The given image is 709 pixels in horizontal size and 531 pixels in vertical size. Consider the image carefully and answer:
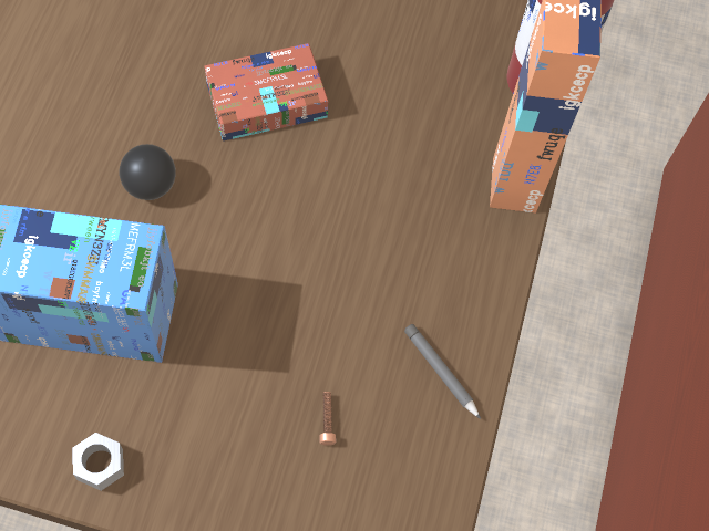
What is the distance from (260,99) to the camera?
883 millimetres

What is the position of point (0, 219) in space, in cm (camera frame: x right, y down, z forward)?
(-23.7, -3.1, 74.7)

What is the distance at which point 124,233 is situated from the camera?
747 millimetres

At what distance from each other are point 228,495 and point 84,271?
184 mm

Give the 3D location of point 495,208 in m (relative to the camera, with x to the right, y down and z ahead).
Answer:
(0.110, -0.044, 0.881)

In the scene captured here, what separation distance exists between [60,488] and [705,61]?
1380 millimetres

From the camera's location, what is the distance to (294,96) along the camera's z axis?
2.904ft

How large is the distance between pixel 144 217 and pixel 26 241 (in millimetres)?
136

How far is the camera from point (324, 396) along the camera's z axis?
801 millimetres

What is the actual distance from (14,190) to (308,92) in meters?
0.242

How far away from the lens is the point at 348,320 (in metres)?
0.835

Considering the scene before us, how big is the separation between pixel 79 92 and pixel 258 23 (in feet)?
0.527

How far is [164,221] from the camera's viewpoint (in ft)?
2.828

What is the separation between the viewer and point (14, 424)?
0.789 metres

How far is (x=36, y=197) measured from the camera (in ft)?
2.840

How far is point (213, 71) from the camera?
0.892 meters

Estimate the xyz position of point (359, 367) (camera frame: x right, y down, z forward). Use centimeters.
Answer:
(0.4, 7.5, 81.9)

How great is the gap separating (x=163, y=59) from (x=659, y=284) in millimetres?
837
